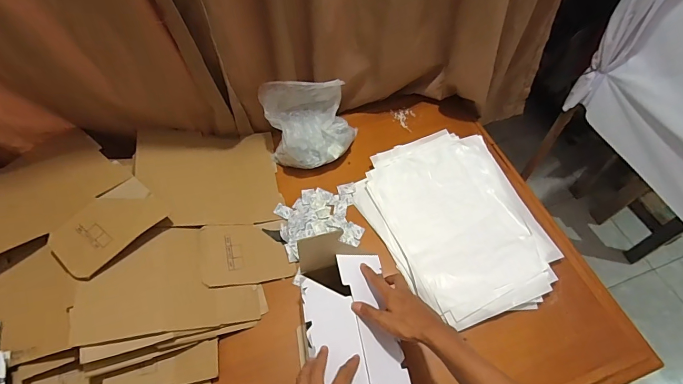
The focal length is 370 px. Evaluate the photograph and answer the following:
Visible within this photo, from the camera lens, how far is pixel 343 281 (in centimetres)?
62.8

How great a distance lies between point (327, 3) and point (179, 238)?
0.548 metres

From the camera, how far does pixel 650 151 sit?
91.2 cm

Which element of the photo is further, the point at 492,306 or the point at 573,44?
the point at 573,44

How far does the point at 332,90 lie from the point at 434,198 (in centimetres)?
35.2

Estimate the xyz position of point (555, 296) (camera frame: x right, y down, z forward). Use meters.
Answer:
(0.420, 0.204, 0.731)

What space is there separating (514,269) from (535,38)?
58.6cm

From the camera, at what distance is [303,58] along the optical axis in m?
0.817

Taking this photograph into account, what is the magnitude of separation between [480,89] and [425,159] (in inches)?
8.61

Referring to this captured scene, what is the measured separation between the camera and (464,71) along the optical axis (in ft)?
2.867

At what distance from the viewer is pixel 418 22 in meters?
0.809

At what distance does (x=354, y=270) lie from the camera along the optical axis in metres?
0.648

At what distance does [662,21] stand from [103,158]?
1279 mm

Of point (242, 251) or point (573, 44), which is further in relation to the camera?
point (573, 44)

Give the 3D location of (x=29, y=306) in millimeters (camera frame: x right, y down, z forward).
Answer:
(-549, 201, 657)

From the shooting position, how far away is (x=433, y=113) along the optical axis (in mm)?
1011

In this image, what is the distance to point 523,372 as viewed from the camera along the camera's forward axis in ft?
2.256

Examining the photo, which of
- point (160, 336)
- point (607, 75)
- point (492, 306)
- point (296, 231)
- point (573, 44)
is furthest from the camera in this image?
point (573, 44)

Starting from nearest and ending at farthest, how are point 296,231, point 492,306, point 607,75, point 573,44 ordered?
point 492,306
point 296,231
point 607,75
point 573,44

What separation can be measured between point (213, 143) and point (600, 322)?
3.009ft

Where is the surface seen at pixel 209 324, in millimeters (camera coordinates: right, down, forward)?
(-245, 246, 692)

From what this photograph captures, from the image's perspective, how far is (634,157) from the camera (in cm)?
95.1

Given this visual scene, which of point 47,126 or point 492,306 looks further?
point 47,126
